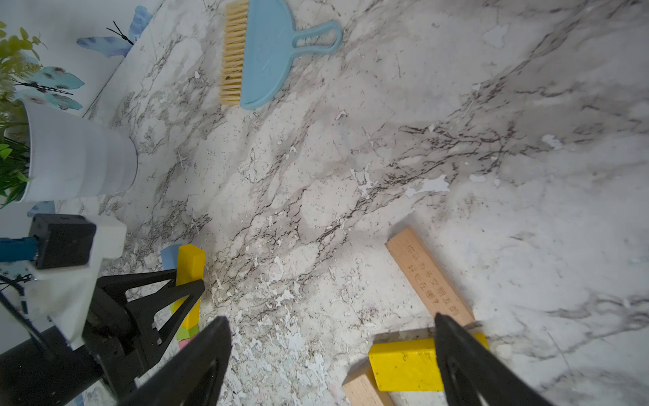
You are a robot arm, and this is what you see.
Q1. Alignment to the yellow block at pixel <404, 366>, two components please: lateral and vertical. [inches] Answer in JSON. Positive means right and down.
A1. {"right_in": 2.5, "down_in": 4.1}

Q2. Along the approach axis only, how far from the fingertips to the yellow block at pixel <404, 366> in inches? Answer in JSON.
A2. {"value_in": 1.8}

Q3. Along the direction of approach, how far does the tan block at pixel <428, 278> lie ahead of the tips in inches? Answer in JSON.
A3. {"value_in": 2.8}

